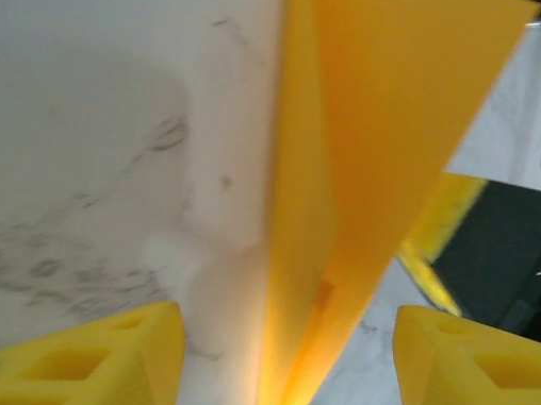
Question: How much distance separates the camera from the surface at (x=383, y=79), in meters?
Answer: 0.120

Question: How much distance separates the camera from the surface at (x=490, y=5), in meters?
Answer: 0.100

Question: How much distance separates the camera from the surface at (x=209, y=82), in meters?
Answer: 0.120

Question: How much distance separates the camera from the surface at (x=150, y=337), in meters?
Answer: 0.076

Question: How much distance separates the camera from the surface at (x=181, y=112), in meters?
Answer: 0.114

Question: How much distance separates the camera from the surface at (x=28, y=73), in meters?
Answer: 0.083

